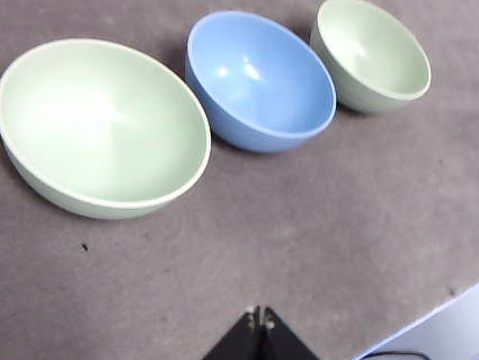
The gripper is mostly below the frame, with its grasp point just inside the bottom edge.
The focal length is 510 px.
What move in the plane at right angles to the fingers makes the tool tip face the blue bowl seen at (259, 82) head-on?
[1] 1 millimetre left and 24 millimetres up
[2] 1 millimetre left and 24 millimetres down
Answer: [1]
how far forward must the claw go to be level with the blue bowl seen at (259, 82)
[1] 241 millimetres
[2] 403 millimetres
Answer: [2]
